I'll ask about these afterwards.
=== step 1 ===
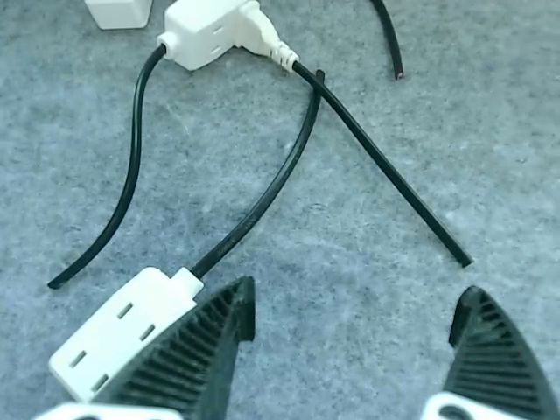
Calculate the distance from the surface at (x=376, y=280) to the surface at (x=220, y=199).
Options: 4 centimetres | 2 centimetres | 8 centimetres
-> 8 centimetres
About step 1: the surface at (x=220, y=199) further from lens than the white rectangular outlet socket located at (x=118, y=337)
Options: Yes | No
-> Yes
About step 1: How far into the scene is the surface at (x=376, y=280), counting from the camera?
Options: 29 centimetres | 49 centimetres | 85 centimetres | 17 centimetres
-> 17 centimetres
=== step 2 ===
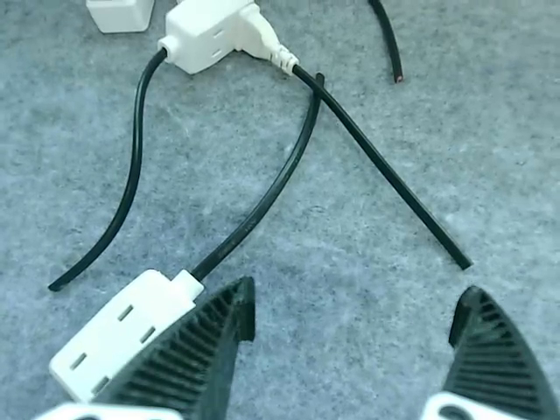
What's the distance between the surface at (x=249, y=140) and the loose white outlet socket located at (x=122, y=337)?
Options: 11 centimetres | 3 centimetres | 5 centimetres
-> 11 centimetres
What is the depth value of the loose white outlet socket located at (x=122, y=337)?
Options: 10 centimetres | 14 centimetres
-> 14 centimetres
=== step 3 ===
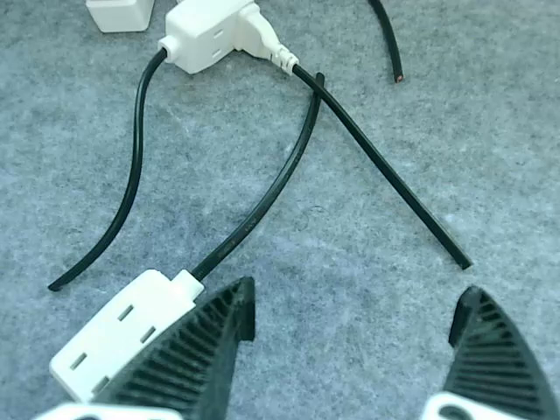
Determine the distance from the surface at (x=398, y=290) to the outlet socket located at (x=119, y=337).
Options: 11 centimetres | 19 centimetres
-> 11 centimetres
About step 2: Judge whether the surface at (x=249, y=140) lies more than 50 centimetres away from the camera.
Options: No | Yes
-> No
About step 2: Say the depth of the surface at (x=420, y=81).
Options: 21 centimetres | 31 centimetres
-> 21 centimetres
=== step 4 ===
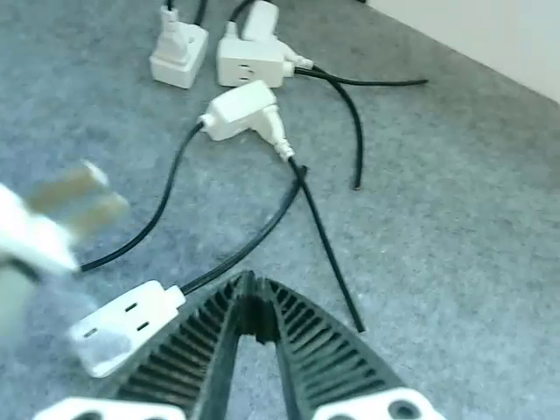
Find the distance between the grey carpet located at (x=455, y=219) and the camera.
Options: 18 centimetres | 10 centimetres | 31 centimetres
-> 31 centimetres
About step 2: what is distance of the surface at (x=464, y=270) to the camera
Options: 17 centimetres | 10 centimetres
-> 17 centimetres
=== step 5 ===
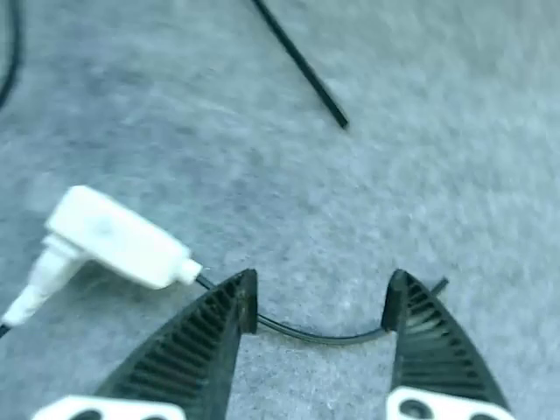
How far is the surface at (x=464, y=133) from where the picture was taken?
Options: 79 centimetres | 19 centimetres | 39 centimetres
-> 19 centimetres
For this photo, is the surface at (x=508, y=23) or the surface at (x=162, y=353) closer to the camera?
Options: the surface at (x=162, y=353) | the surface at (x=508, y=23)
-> the surface at (x=162, y=353)
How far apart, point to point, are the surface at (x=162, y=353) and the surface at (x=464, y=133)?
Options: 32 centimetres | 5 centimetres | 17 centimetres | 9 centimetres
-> 17 centimetres
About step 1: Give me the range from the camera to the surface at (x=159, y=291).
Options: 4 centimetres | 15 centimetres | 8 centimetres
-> 15 centimetres
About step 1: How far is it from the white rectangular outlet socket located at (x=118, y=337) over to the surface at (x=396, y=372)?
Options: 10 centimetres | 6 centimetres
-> 10 centimetres
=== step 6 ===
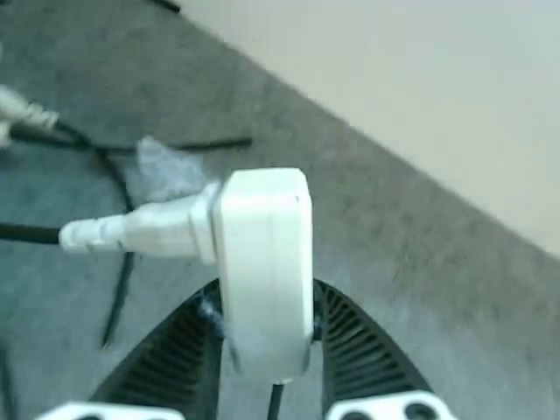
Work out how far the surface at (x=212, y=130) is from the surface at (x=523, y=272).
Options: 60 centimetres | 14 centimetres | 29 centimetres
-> 29 centimetres
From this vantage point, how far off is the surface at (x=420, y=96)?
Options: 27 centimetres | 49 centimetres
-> 27 centimetres
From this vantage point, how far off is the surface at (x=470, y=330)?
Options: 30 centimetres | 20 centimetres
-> 30 centimetres
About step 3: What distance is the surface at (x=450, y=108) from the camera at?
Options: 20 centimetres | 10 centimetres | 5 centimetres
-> 20 centimetres
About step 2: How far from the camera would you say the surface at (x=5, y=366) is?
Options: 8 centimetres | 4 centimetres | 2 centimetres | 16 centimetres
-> 16 centimetres
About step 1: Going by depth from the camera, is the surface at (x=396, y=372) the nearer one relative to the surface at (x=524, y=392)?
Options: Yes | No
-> No
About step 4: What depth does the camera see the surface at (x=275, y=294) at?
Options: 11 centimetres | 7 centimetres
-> 11 centimetres
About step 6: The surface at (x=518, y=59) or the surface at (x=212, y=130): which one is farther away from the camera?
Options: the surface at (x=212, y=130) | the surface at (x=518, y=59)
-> the surface at (x=212, y=130)
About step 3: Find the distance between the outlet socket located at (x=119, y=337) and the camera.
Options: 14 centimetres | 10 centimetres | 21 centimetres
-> 14 centimetres
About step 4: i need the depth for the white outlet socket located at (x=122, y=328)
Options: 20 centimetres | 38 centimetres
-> 20 centimetres
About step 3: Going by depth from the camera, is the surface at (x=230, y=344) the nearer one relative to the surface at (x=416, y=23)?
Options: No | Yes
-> Yes
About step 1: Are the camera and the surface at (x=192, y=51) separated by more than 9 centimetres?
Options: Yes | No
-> Yes
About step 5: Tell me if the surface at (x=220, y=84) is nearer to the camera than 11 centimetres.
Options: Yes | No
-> No
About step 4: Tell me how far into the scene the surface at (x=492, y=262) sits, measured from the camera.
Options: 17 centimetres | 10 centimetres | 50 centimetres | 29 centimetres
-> 29 centimetres
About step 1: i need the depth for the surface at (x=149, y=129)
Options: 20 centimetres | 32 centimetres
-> 20 centimetres
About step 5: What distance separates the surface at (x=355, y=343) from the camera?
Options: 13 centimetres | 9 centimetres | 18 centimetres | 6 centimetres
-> 18 centimetres
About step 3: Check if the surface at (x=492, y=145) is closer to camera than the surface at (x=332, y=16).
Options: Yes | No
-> Yes
